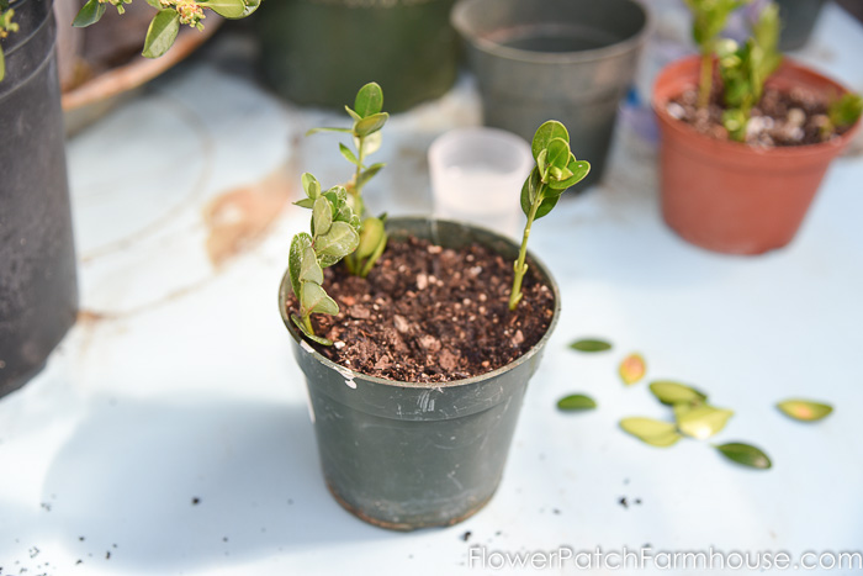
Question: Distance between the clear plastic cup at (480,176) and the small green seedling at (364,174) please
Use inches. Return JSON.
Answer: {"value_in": 6.6}

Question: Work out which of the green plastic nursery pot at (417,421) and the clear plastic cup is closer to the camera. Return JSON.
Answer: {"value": "green plastic nursery pot"}

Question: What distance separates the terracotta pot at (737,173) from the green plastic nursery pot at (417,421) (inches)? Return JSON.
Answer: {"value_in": 9.6}

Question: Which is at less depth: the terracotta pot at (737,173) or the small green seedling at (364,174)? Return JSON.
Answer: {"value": "small green seedling"}

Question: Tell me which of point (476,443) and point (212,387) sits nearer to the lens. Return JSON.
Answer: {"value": "point (476,443)"}

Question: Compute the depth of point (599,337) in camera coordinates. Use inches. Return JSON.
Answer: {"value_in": 23.0}

